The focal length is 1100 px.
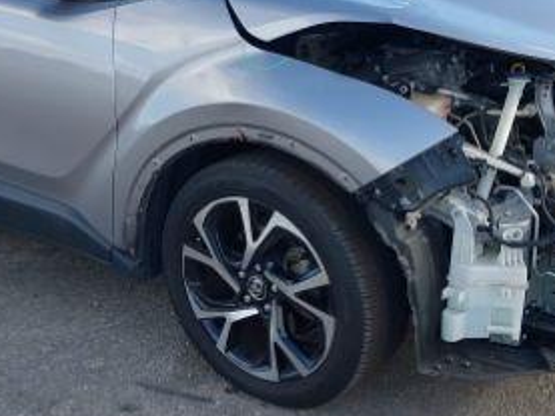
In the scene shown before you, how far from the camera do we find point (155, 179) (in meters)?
3.40

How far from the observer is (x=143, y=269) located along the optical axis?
11.8 feet

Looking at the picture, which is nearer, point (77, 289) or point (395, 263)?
point (395, 263)

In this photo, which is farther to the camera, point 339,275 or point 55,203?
point 55,203

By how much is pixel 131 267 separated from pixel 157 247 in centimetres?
11

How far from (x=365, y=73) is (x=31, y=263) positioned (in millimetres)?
1898

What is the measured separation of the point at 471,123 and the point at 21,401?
5.41ft

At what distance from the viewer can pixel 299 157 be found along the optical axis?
3.06 m

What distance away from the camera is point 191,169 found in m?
3.43

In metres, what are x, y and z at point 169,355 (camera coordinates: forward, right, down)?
(3.77, -0.37, 0.50)

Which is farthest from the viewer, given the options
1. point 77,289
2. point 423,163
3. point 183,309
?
point 77,289

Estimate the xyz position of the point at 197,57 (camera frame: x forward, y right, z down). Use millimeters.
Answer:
(3245, -238, -451)

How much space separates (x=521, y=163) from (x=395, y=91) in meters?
0.41

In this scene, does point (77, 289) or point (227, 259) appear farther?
point (77, 289)

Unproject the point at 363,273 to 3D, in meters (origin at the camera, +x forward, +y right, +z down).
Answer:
(3.07, 0.23, 0.18)

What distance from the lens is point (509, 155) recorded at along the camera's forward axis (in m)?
3.20

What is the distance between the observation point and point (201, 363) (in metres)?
3.72

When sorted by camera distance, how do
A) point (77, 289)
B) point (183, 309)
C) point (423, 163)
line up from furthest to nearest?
point (77, 289) → point (183, 309) → point (423, 163)

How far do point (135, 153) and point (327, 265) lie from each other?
2.39 ft

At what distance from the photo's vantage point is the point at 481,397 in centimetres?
350

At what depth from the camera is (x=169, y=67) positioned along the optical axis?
3286 mm

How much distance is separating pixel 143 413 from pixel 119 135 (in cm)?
87

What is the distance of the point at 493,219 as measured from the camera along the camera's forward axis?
303 centimetres
